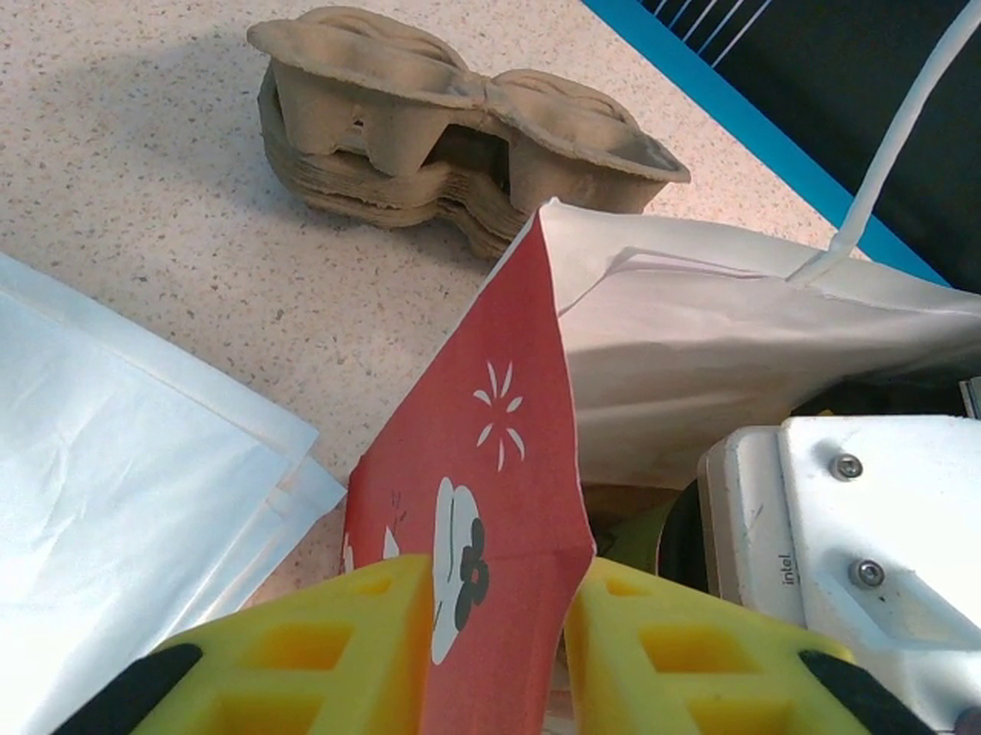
How big is the sideways gap from the hand to the brown pulp tray located at (383, 130), and which way? (Unit: inches) Round it. Return JSON. Count right as positive.
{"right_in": -2}
How far is it, along the gripper's heading, from the fingertips to the brown pulp tray located at (383, 130)? (Unit: inches) Round it. Return JSON.
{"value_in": 9}
In this camera frame, is the brown pulp tray located at (383, 130) above or below where the gripper is pointing, i.e. should it move up or down? Return JSON.
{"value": "up"}
